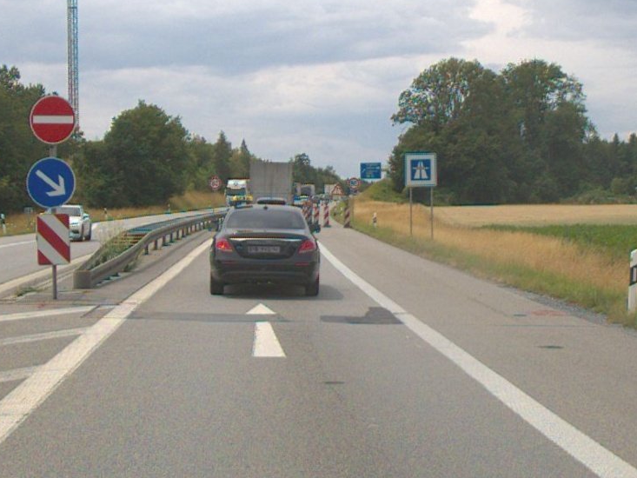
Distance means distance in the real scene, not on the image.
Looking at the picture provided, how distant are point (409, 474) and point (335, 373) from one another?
192 inches

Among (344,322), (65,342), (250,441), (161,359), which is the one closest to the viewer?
(250,441)

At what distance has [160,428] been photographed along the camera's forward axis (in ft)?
31.4

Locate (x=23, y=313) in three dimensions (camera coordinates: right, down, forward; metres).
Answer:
(-3.99, 0.96, 18.90)

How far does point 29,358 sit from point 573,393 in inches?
208

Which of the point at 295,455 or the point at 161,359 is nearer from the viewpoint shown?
the point at 295,455

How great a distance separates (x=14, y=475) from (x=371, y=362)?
6508mm

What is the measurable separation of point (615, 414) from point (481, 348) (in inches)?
181

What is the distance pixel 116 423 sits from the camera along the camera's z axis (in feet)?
32.0

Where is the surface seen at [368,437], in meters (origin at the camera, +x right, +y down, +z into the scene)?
(0.34, 1.27, 9.49)

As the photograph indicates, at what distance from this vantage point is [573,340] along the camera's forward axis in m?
16.6

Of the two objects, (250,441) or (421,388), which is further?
(421,388)

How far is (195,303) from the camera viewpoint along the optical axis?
21.5m

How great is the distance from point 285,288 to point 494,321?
155 inches

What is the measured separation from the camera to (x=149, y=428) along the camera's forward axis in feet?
31.4

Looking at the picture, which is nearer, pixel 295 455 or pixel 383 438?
pixel 295 455

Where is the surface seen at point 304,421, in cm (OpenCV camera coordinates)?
(-10, 124, 1001)

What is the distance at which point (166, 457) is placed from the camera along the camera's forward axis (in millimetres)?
8519

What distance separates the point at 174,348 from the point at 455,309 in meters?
7.43

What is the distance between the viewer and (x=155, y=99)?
2248 cm

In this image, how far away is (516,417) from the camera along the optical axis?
34.5 ft

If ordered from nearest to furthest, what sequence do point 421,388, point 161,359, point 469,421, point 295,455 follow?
point 295,455 → point 469,421 → point 421,388 → point 161,359

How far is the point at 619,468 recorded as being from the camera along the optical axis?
27.7 ft
